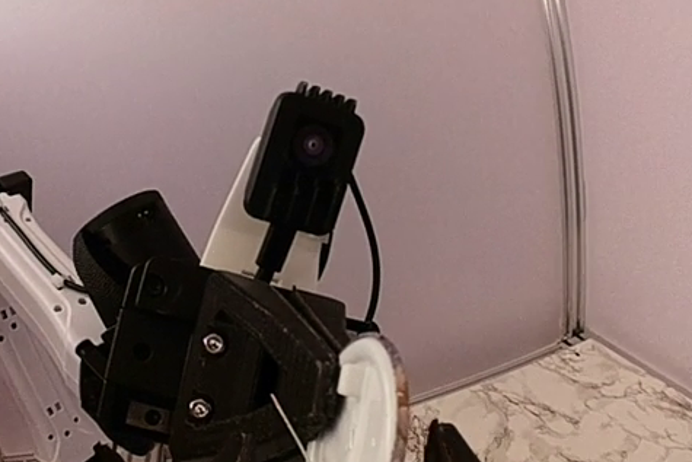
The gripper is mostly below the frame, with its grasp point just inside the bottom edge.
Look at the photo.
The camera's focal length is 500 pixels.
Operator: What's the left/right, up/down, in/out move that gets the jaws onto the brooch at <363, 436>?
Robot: 0.5 cm to the right; 1.2 cm up; 0.4 cm back.
